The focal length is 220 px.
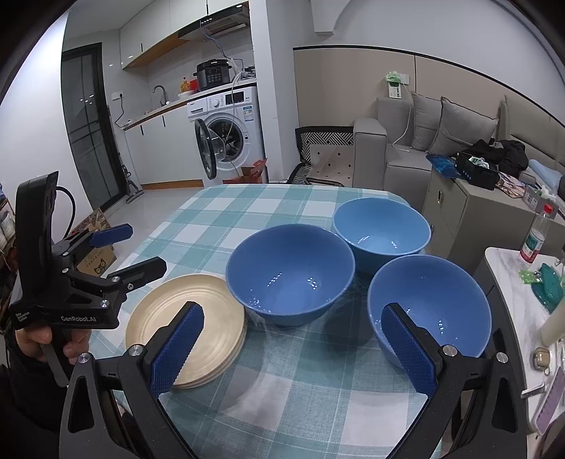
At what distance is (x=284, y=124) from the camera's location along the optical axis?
1402 millimetres

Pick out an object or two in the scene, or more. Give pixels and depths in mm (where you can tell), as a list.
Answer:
- side table (512, 282)
- washing machine (226, 138): 1325 mm

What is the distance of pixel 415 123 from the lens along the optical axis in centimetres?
120.7

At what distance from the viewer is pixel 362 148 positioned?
1032 millimetres

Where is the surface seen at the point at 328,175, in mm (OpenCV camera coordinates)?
(318, -593, 1786)

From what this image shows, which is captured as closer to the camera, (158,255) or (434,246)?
(158,255)

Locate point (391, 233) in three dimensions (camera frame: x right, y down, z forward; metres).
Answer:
(0.185, -0.021, 0.375)

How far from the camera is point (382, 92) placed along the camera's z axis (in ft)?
4.328

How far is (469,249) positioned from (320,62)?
1726 millimetres

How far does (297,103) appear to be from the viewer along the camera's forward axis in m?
1.604

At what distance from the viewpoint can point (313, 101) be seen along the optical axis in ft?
5.116

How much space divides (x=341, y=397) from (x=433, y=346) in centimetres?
19.7

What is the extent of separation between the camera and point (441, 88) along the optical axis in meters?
1.089

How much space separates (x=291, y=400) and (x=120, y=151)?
273.8 cm

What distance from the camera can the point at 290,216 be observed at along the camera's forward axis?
515 mm

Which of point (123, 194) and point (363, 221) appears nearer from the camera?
point (363, 221)

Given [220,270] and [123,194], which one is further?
[123,194]

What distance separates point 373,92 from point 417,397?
1903mm
